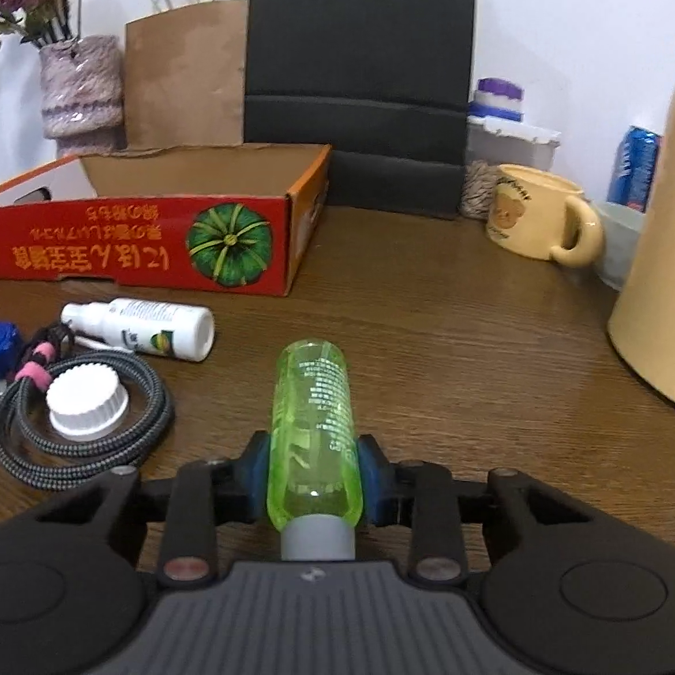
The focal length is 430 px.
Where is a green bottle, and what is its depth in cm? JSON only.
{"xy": [314, 480], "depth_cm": 11.0}
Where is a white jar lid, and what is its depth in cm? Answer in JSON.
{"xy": [87, 400], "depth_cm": 17.6}
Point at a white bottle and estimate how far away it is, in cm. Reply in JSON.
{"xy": [167, 329], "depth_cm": 21.2}
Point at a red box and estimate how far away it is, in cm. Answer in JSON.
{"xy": [190, 217], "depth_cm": 26.0}
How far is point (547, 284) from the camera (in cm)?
33.5
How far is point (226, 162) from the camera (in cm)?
45.5
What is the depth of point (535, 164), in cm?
41.0
